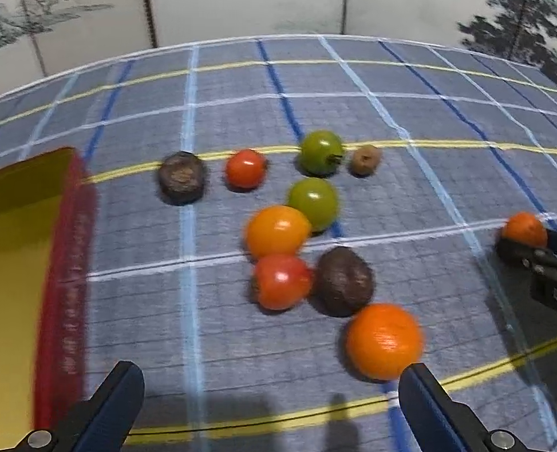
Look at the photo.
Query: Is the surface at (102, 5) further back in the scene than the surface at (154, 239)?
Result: Yes.
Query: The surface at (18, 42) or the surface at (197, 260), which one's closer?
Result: surface at (197, 260)
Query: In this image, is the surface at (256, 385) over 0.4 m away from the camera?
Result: No.
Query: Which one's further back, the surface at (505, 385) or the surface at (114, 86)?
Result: surface at (114, 86)
